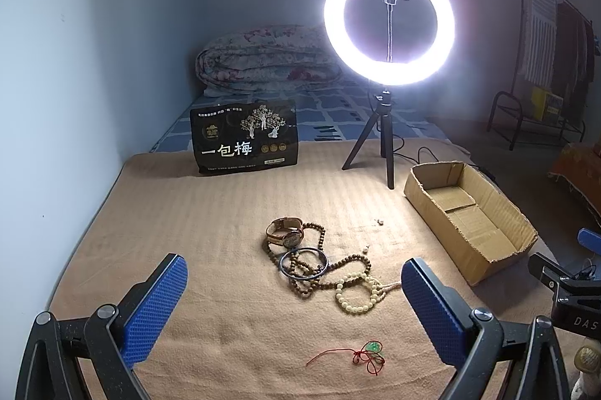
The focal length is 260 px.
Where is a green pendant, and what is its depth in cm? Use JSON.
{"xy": [369, 353], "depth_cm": 24.9}
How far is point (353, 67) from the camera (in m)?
0.445
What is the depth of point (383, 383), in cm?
21.5
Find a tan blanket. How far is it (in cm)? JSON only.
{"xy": [215, 213], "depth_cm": 46.6}
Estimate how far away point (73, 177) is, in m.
0.390
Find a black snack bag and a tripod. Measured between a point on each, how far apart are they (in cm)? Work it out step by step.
Black snack bag: pixel (247, 138), depth ≈ 55.5 cm
Tripod: pixel (386, 104), depth ≈ 48.9 cm
Offset in the image plane ≈ 29.9 cm
Depth offset = 55.5 − 48.9 = 6.6 cm
Distance = √(offset in the image plane² + depth offset²) = √(29.9² + 6.6²) = 30.6 cm
